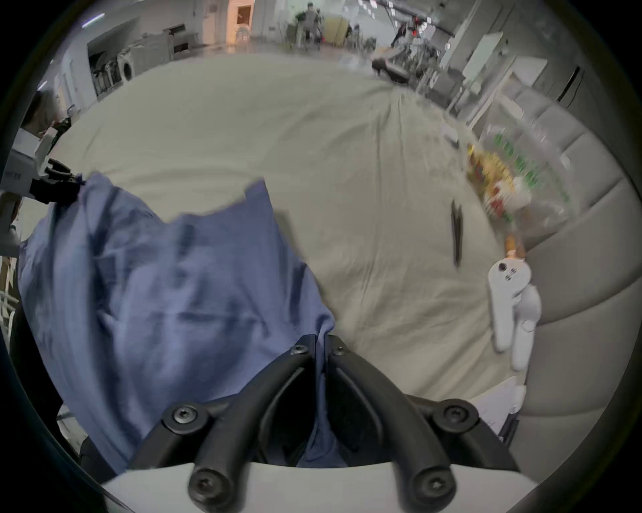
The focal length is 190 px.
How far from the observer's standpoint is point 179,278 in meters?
0.118

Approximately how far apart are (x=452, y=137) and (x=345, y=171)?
1.345ft

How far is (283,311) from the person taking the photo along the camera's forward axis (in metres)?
0.122

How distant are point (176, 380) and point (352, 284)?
0.519 ft

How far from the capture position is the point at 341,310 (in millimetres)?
148

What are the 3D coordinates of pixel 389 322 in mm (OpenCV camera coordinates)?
(59, 57, 152)

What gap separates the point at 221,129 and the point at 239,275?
0.215 meters

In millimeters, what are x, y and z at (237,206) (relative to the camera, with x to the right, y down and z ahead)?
(-73, -44, 152)

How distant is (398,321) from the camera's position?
15.4cm

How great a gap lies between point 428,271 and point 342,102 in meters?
0.344

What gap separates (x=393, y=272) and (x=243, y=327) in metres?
0.137

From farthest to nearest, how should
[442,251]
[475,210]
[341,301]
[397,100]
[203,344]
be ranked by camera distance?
[397,100], [475,210], [442,251], [341,301], [203,344]

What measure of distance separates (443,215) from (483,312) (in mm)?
142

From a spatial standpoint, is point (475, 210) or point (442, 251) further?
point (475, 210)

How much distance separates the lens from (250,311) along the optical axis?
0.122 m

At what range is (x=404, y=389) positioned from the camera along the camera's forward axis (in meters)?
0.128

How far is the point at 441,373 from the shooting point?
139mm

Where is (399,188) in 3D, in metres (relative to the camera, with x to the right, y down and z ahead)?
(0.099, -0.086, 0.217)

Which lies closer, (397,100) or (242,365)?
(242,365)

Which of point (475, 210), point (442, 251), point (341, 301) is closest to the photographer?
point (341, 301)

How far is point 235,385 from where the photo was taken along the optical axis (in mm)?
102

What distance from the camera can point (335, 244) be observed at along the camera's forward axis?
16.8 centimetres

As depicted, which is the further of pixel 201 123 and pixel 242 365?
pixel 201 123
